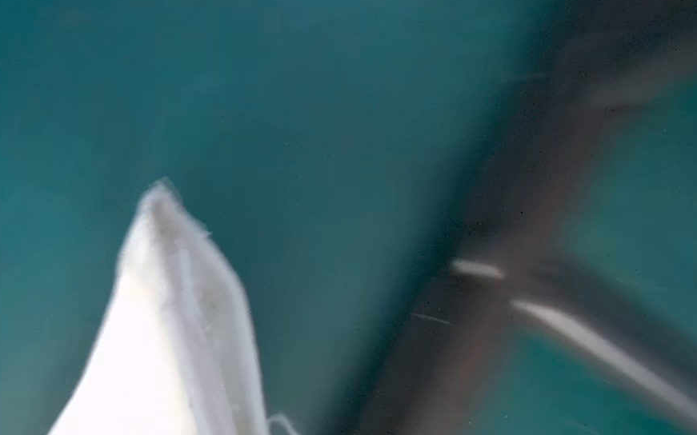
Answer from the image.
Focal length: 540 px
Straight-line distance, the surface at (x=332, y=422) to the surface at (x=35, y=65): seventeen centimetres.
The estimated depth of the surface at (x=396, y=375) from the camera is twenty-one centimetres.
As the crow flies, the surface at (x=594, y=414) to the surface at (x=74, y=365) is twenty-one centimetres.
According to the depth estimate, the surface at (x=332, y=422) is twenty centimetres from the camera.
